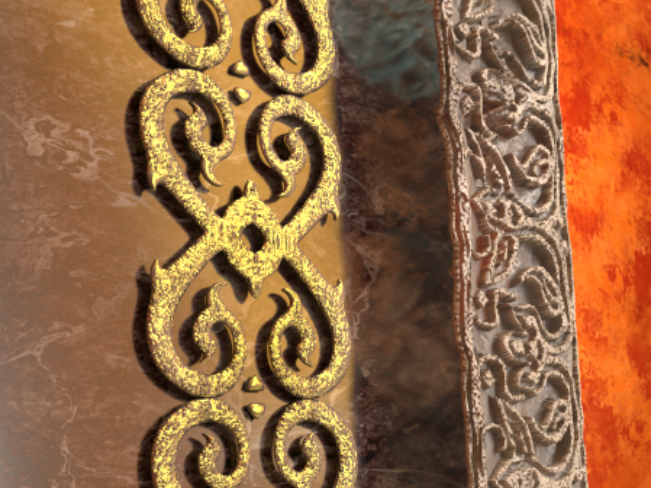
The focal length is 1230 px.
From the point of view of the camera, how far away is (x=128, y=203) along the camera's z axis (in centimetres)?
134

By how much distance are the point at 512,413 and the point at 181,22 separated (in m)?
0.56

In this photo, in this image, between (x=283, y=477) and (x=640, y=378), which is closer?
(x=283, y=477)

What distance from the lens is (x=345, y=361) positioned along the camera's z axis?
57.0 inches

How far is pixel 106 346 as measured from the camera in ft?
4.22

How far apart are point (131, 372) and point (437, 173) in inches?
19.7

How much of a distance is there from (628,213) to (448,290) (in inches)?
236

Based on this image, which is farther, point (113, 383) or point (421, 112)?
point (421, 112)

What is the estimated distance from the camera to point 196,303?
4.46ft

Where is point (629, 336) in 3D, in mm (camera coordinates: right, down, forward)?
(1730, 528, 7122)

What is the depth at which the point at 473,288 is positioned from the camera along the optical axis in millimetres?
1480

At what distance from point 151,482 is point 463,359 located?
37 cm

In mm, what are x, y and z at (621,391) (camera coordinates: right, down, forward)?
(1647, 837, 6962)

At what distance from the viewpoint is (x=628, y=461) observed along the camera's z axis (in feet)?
22.6

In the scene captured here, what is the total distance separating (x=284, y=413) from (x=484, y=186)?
38cm

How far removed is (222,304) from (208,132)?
0.19 m

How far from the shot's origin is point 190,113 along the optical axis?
140cm

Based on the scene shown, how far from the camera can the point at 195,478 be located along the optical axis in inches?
51.7

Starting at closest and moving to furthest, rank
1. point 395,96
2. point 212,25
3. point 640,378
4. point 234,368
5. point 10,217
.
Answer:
point 10,217 → point 234,368 → point 212,25 → point 395,96 → point 640,378

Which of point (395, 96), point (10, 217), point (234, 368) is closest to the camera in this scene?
point (10, 217)

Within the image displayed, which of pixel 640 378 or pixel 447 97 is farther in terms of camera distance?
pixel 640 378

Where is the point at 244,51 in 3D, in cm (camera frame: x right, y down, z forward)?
(-8, -21, 147)

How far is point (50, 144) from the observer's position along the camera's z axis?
1.30m
